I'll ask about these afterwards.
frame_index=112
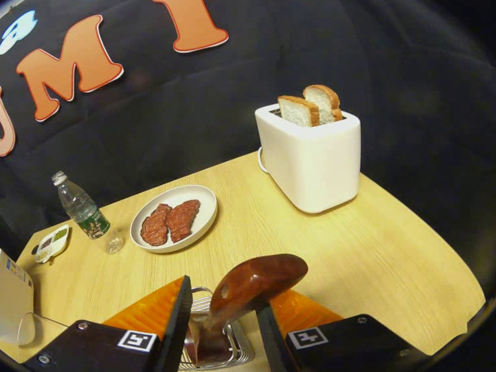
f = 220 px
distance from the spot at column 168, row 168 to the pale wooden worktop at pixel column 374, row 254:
60 cm
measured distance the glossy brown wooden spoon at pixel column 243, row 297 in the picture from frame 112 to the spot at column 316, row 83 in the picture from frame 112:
69 cm
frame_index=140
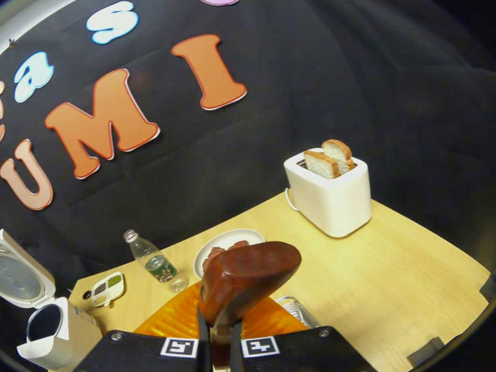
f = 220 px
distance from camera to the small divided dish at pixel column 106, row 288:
53 cm
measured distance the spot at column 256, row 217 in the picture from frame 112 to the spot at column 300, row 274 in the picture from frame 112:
30 cm
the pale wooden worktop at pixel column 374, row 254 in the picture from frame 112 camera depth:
25 cm
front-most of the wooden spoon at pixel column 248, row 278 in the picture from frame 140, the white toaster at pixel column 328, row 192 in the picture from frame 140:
the wooden spoon
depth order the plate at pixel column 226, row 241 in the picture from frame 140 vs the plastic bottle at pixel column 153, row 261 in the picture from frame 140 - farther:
the plate
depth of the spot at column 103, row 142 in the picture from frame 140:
57 cm
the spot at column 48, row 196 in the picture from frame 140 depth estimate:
55 cm
